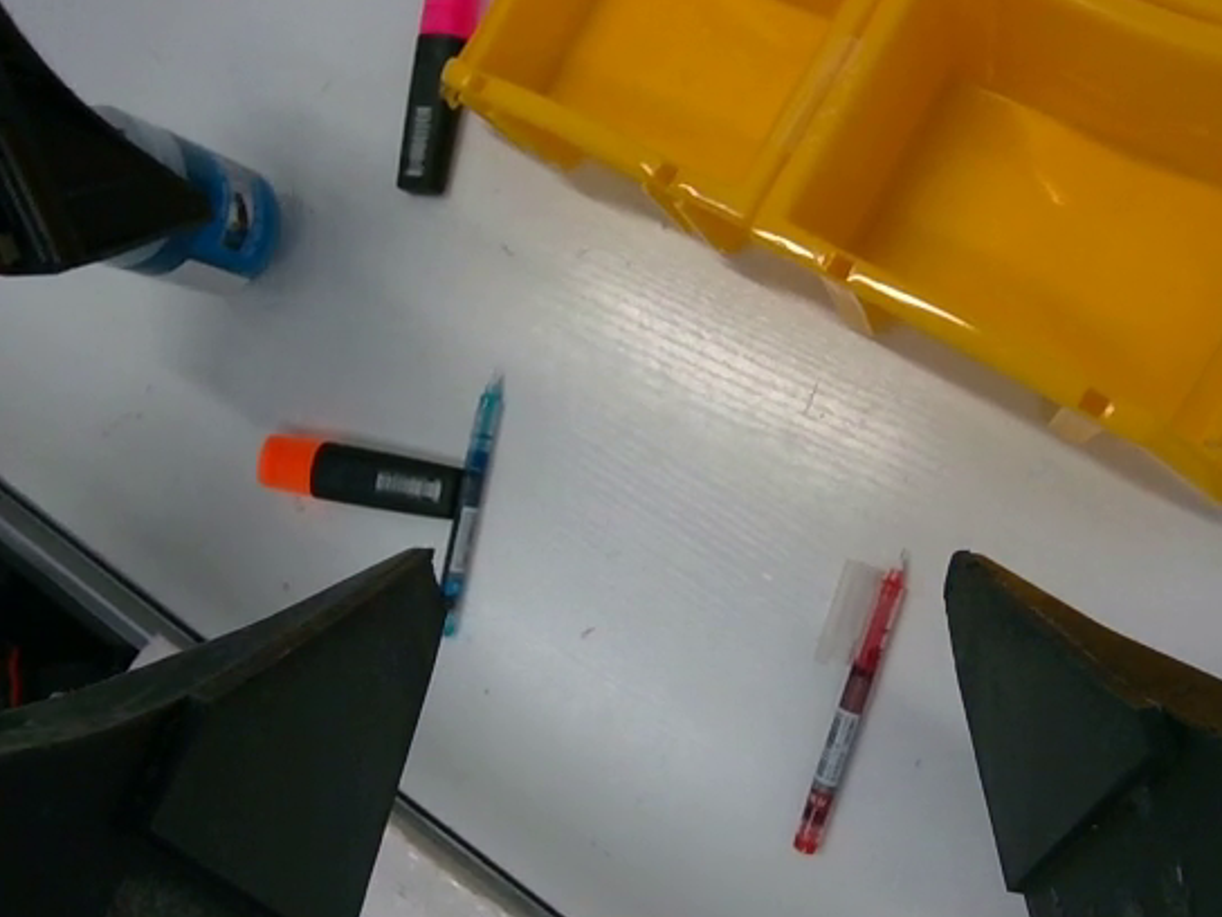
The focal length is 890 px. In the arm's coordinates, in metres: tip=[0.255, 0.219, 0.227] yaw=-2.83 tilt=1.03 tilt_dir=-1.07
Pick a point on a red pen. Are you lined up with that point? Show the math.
Red pen: pixel (847, 722)
Where the gripper would land, going straight down: (870, 572)
Offset right in the image ≈ -0.010 m
Offset up in the image ≈ -0.058 m
Image right, in the arm's axes = (cos(yaw), sin(yaw)) = (cos(-2.83), sin(-2.83)) = (-0.952, -0.307)
Image up, in the arm's axes = (-sin(yaw), cos(yaw)) = (0.307, -0.952)
Move = offset right * image right + offset up * image up = -0.010 * (-0.952, -0.307) + (-0.058) * (0.307, -0.952) = (-0.008, 0.058) m
New position = tip + move = (0.255, 0.219) + (-0.008, 0.058) = (0.247, 0.277) m
Length of the move = sqrt((-0.008)^2 + 0.058^2) = 0.059 m
Lined up (within 0.02 m)? 0.059 >= 0.02, so no
